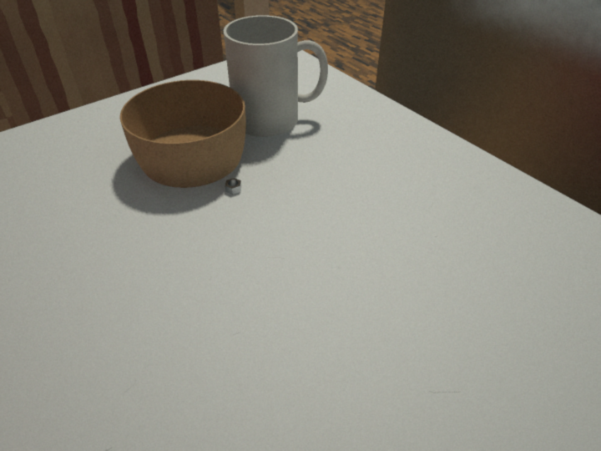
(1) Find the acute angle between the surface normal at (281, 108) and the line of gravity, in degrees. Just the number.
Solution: 90
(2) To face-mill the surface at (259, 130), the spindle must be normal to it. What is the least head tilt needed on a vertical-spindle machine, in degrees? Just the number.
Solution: 90
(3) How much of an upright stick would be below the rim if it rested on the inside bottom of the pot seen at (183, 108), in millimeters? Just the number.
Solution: 57
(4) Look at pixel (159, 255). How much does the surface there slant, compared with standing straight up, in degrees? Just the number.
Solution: 90
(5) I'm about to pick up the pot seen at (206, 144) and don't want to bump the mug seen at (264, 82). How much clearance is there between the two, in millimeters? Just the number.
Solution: 9
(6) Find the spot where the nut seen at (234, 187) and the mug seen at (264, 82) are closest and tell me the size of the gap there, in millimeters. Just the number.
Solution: 94
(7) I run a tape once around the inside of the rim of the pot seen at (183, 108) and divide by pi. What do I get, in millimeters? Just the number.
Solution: 128
